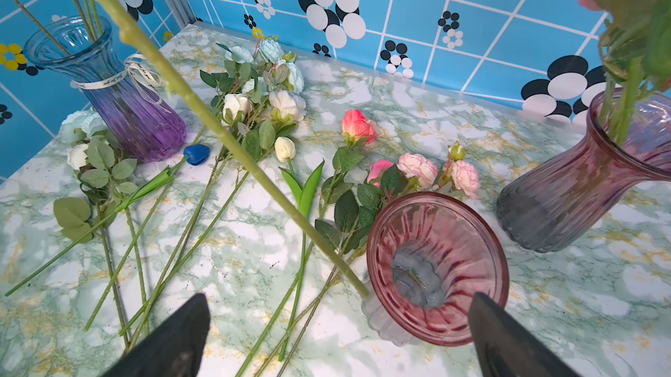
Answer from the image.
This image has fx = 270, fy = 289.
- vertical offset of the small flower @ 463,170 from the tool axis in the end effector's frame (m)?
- 0.110 meters down
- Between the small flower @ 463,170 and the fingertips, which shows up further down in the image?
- the fingertips
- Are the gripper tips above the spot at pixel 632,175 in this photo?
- no
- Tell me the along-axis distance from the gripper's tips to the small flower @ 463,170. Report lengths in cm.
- 29.2 centimeters
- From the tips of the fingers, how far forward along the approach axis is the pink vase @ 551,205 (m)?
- 0.211 meters
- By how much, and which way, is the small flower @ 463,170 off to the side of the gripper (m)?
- 0.197 meters right
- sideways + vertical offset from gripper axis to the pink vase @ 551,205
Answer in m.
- 0.271 meters right / 0.111 meters down
